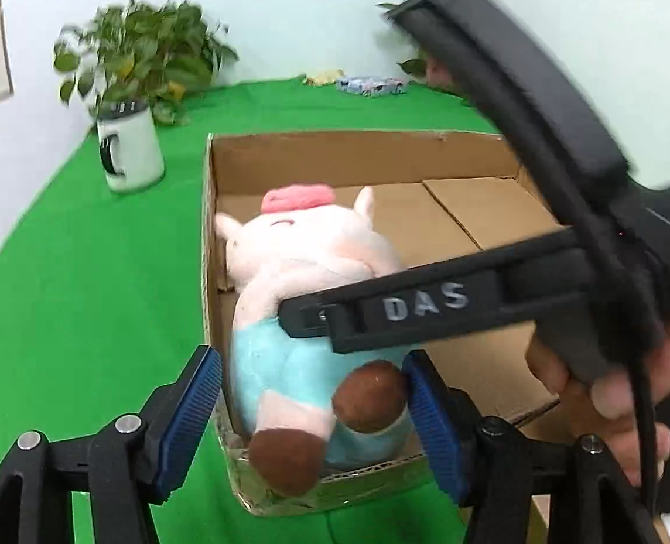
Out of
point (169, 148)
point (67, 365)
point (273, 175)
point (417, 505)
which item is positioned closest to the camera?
point (417, 505)

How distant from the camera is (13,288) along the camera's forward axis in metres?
0.219

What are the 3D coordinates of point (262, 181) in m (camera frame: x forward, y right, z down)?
(0.317, -0.066, -0.082)

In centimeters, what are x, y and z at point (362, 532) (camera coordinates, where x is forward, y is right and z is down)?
(12.7, 1.4, 11.3)

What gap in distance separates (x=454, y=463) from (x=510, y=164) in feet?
1.310

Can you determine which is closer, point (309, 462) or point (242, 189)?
point (309, 462)

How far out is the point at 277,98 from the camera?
654mm

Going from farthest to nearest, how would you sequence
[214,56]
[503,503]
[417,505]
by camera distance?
[214,56]
[417,505]
[503,503]

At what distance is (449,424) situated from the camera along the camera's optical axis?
0.080 metres

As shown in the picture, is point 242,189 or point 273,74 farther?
point 273,74

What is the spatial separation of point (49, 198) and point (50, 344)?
0.862ft

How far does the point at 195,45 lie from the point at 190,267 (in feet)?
2.150

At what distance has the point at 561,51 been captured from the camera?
755 millimetres

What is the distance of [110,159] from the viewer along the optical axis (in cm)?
31.9

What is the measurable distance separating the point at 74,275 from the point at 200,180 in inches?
6.99

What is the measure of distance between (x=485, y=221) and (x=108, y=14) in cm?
93.5

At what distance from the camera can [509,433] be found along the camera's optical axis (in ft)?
0.237

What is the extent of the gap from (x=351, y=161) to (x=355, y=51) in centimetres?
91.6

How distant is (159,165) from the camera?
0.361 metres

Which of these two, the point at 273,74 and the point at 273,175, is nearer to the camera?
the point at 273,175

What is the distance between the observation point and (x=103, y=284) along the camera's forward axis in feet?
0.763

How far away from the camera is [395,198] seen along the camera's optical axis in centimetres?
34.4

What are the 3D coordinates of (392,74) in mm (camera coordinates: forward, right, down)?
(867, 165, -533)
